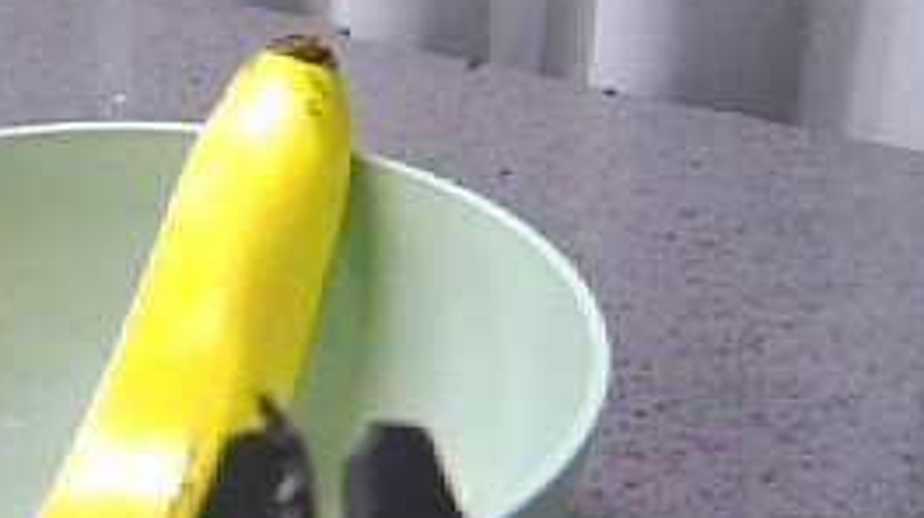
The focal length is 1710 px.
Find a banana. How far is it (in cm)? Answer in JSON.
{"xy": [190, 348], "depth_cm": 35.6}
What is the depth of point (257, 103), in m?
0.402
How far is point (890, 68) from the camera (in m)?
0.687
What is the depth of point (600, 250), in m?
0.586
